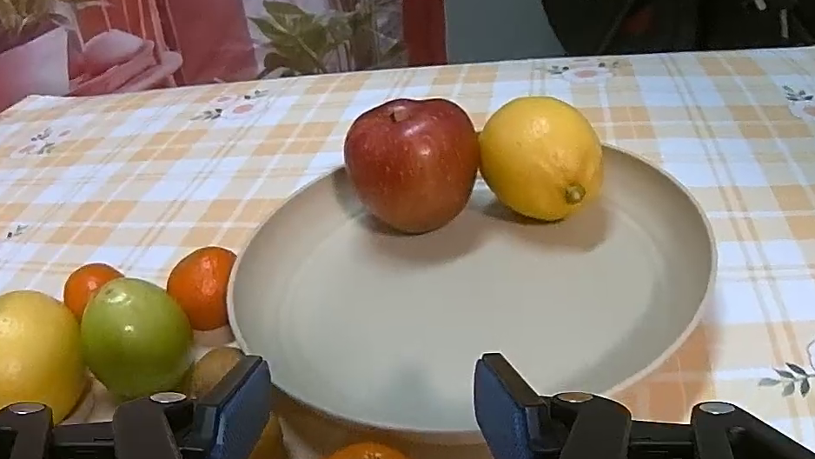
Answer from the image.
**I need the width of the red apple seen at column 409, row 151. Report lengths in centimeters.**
6 centimeters

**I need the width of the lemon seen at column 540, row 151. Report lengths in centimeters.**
5 centimeters

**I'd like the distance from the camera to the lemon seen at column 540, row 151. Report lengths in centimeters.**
27 centimeters

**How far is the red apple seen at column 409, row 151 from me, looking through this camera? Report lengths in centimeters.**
27 centimeters

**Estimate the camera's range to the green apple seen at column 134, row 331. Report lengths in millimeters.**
229 millimeters

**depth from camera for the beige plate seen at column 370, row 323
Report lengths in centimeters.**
26 centimeters

